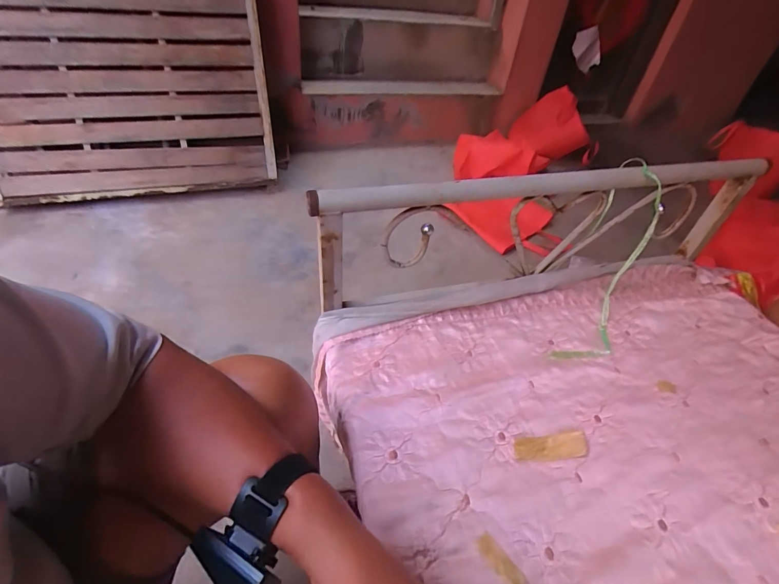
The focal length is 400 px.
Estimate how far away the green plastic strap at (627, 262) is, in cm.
65.8
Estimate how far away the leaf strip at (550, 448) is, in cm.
51.0
